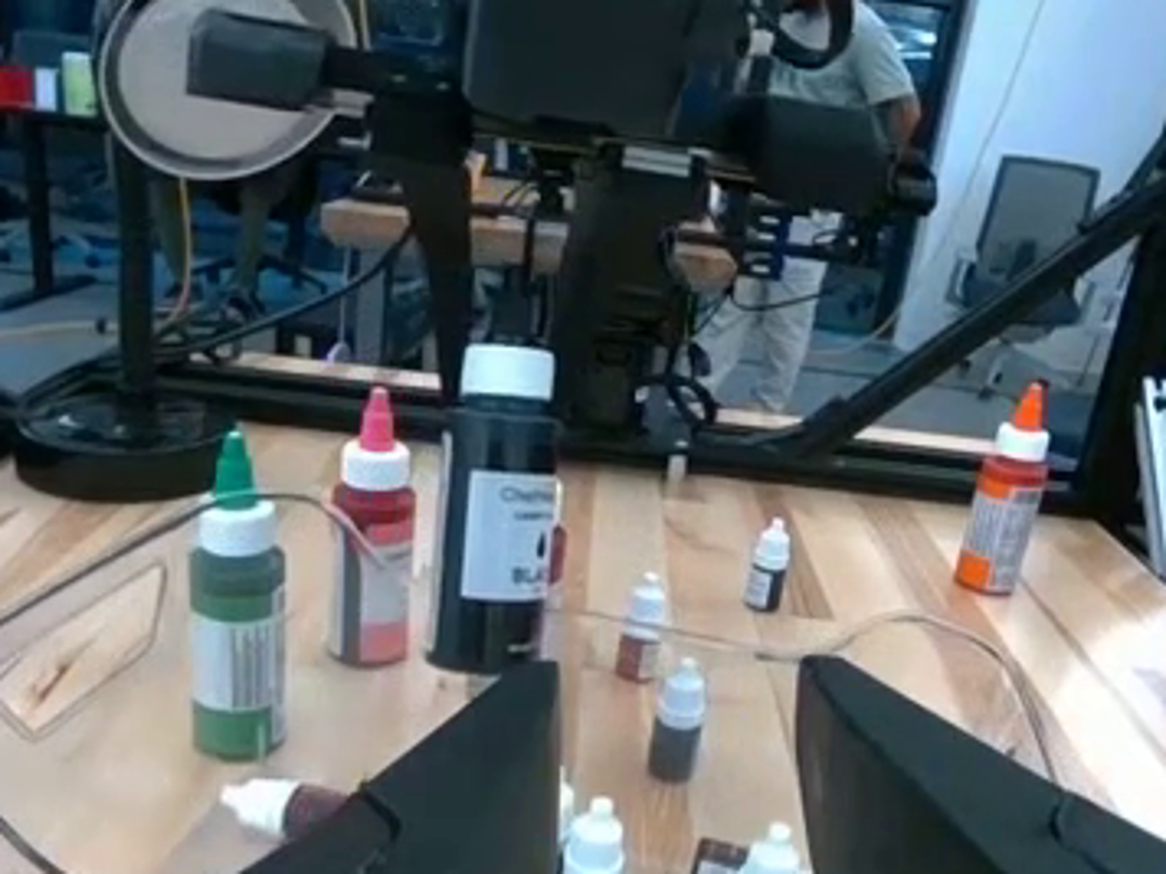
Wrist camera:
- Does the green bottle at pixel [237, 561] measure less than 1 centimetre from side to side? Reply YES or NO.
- NO
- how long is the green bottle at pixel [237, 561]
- Estimated 12.2 centimetres.
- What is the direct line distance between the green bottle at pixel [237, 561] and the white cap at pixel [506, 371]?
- 13.2 centimetres or so.
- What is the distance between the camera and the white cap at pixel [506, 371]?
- Roughly 29.7 centimetres.
